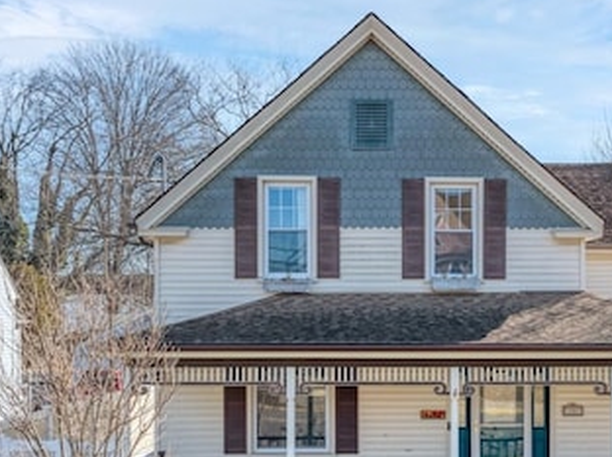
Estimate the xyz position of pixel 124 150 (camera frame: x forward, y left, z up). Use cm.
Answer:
(3483, 829, 352)

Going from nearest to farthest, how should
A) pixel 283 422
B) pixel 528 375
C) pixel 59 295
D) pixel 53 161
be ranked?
pixel 59 295 < pixel 528 375 < pixel 283 422 < pixel 53 161

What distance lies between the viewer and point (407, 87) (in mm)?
13215

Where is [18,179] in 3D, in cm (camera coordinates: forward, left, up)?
(3471, 1301, 209)

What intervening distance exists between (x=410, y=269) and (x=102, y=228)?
22335 mm

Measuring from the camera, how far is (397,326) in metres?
10.9

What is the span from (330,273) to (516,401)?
4.05 m

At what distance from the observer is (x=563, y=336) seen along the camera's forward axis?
10.0 metres

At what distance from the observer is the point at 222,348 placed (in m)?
10.1

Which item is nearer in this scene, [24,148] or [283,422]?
[283,422]

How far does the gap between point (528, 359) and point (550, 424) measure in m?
2.71

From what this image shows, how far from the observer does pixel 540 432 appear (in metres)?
11.9

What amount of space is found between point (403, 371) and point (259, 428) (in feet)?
10.8

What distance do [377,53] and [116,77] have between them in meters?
25.0

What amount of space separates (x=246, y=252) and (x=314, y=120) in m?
2.70

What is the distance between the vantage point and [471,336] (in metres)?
10.3

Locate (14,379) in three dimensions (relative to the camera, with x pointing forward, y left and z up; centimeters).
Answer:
(765, 301, -160)

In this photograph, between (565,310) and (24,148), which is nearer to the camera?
(565,310)

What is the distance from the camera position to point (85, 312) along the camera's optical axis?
7549 mm

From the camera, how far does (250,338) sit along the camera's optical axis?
1056cm

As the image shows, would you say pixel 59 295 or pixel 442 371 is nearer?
pixel 59 295

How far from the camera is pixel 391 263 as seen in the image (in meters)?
12.8

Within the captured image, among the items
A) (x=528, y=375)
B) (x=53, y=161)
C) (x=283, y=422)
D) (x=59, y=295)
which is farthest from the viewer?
(x=53, y=161)
